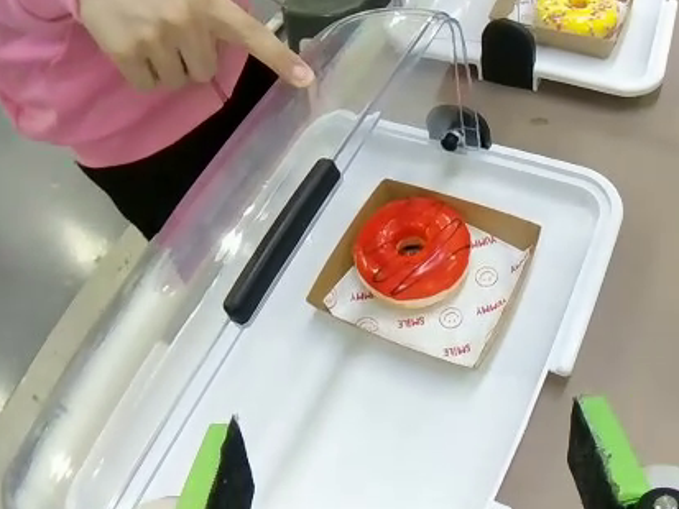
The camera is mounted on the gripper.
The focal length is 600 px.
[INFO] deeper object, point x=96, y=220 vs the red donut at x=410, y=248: point x=96, y=220
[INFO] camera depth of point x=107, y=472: 25.6 cm
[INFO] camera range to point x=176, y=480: 43.0 cm
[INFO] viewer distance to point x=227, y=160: 35.4 cm
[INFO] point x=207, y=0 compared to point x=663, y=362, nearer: point x=207, y=0
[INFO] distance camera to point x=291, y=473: 41.2 cm
